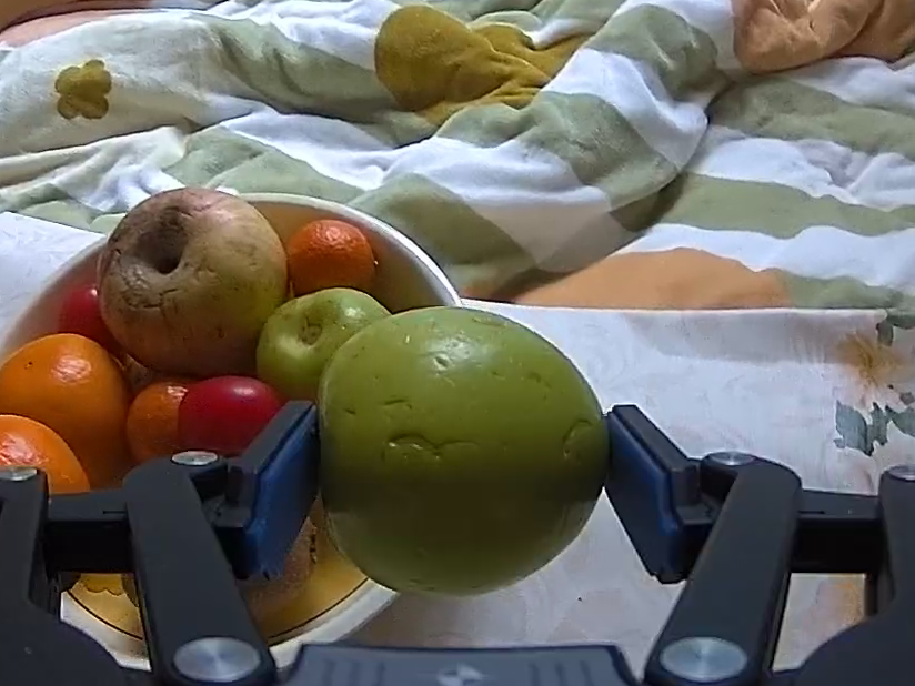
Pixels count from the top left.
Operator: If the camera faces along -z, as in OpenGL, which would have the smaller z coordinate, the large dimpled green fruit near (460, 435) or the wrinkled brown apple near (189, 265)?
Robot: the wrinkled brown apple
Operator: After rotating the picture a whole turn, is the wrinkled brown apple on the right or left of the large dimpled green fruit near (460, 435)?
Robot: left
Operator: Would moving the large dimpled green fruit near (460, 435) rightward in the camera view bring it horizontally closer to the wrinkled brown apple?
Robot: no
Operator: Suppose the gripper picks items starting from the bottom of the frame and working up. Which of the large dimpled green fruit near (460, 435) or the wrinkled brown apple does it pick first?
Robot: the large dimpled green fruit
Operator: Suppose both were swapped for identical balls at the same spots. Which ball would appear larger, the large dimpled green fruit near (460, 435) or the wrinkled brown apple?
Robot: the large dimpled green fruit
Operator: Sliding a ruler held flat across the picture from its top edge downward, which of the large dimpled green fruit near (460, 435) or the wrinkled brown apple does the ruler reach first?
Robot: the wrinkled brown apple
